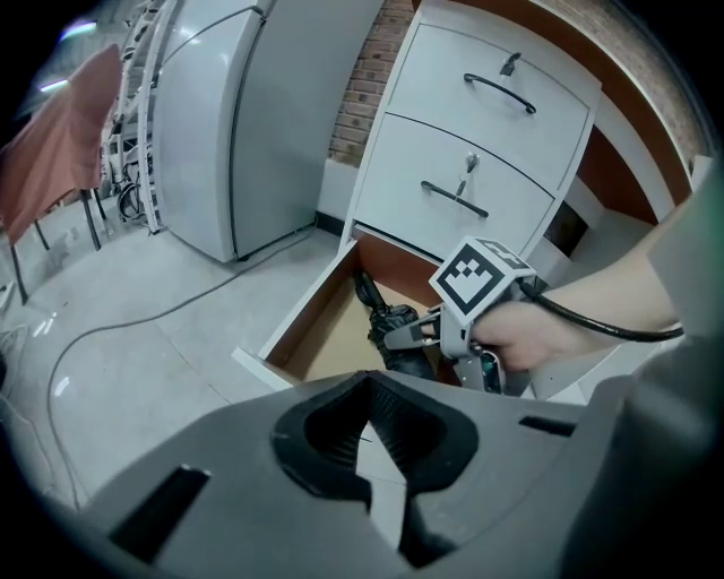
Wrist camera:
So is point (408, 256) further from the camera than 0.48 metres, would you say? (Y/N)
N
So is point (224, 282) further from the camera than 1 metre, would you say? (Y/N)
N
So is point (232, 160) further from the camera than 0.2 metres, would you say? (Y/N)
Y
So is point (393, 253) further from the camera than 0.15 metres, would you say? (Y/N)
Y
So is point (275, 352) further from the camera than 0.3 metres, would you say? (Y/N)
N
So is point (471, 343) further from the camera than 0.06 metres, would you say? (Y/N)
Y
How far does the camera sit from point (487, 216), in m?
Its depth is about 0.220 metres.
